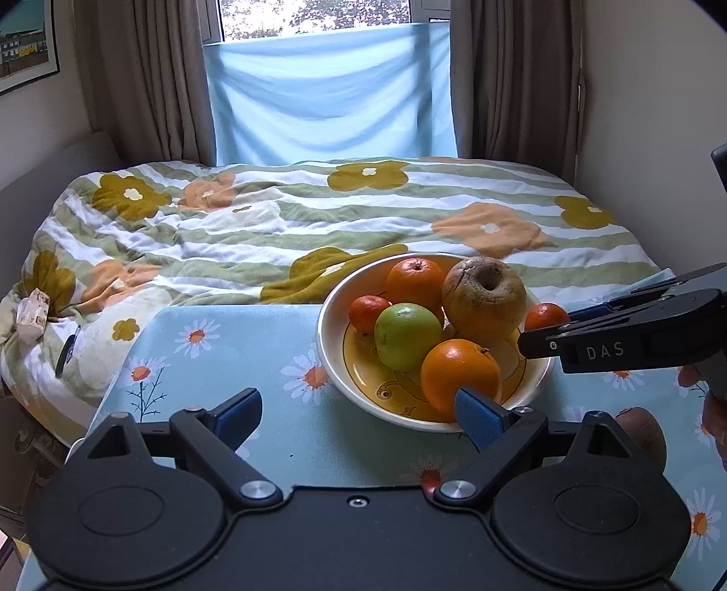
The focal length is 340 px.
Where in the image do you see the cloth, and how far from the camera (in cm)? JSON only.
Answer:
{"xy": [218, 364], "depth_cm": 29.8}

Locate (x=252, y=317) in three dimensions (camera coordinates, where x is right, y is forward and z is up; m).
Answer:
(-0.110, 0.343, -0.002)

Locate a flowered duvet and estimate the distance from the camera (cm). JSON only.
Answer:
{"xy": [319, 217], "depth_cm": 88.3}

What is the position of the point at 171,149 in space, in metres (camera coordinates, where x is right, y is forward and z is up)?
(-0.864, 1.262, 0.767)

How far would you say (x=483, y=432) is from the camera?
0.11 meters

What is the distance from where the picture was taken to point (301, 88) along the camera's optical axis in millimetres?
1241

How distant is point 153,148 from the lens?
1.22 meters

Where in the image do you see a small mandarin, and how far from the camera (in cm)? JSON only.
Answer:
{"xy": [366, 311], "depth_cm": 28.4}

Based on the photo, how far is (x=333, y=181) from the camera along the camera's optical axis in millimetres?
1029

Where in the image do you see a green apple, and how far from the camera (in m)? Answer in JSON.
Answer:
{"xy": [406, 334], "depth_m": 0.246}

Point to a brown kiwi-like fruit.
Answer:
(643, 432)

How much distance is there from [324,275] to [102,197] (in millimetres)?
906

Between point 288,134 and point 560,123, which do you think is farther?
point 288,134

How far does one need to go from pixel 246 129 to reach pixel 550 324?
1.60 m

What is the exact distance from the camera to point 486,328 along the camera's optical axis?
0.811 feet

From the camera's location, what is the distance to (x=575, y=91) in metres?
0.92

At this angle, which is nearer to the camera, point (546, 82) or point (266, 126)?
point (546, 82)

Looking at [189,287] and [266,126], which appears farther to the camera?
[266,126]

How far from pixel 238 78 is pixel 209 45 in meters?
0.23

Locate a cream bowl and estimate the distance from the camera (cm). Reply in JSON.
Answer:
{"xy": [328, 359], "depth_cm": 25.0}

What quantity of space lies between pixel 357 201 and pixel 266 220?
0.26 meters

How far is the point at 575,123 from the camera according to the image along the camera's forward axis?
3.309ft

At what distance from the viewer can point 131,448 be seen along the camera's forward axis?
69 millimetres
